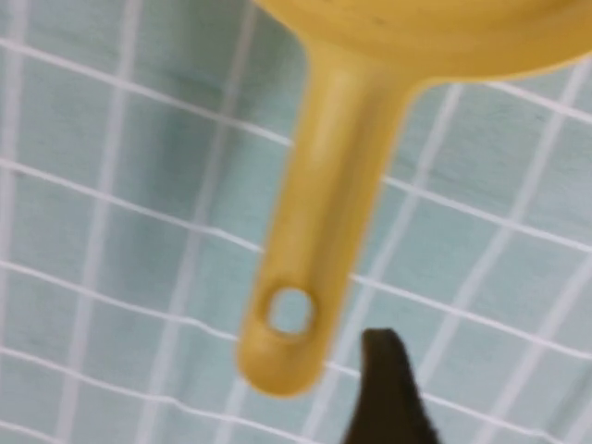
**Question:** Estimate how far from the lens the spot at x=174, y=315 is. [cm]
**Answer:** 26.5

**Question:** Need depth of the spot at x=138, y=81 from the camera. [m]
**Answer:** 0.219

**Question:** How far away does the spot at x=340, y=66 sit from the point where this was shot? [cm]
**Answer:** 17.7

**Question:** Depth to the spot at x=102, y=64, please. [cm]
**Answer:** 21.7

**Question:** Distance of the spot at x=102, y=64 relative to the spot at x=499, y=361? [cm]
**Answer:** 21.6

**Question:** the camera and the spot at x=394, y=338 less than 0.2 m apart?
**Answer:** yes

